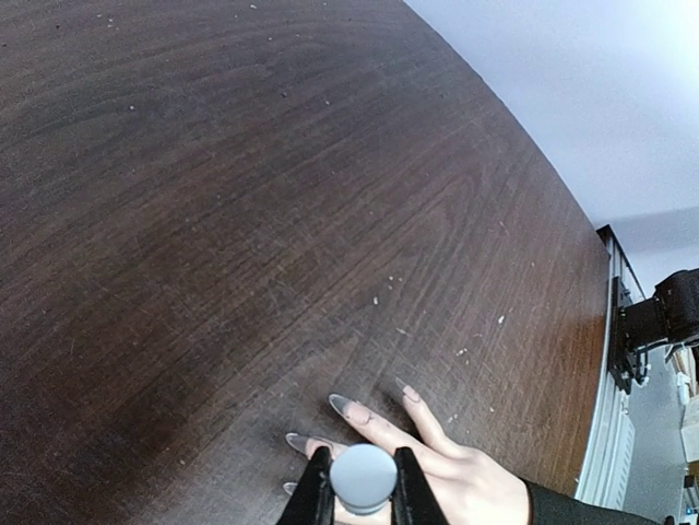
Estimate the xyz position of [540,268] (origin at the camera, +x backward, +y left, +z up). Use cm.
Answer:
(-35.6, -19.1, 0.6)

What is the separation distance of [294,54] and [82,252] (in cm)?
23.4

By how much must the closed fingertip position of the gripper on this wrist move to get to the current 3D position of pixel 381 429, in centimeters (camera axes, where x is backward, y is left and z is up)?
(-7.6, -1.0, -2.3)

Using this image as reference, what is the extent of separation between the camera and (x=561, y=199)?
480 millimetres

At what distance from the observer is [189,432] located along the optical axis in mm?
139

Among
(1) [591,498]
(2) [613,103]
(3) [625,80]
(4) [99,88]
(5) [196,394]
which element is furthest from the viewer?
(2) [613,103]

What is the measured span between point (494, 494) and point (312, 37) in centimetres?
39.0

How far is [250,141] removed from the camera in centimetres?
21.5

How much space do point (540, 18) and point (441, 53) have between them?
0.177 metres

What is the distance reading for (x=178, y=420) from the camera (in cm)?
13.8

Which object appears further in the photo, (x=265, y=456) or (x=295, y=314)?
(x=295, y=314)

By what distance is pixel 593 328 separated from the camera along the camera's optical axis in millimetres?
392

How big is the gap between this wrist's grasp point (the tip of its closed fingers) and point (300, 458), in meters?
0.082

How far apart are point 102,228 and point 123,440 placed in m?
0.098

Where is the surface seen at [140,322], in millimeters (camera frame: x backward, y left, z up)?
(-145, 98, -22)

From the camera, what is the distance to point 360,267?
0.740 feet

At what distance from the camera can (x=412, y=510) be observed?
6.2 cm

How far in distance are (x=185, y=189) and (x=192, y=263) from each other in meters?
0.043

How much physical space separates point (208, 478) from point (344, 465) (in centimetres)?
9.7

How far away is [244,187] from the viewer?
7.88 inches

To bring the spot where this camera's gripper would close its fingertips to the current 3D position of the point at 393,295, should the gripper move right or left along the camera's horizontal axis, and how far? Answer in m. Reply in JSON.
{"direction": "right", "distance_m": 0.021}

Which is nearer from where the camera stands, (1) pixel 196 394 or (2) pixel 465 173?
(1) pixel 196 394

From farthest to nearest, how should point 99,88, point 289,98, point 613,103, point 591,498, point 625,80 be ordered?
1. point 613,103
2. point 625,80
3. point 591,498
4. point 289,98
5. point 99,88

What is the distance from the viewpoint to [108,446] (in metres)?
0.117

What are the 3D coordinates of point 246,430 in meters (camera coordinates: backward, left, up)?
(-0.153, 0.052, -0.071)

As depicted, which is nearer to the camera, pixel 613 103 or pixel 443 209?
pixel 443 209

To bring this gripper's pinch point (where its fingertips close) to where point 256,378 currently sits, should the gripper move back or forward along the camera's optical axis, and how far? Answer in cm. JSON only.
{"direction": "forward", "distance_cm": 7.2}
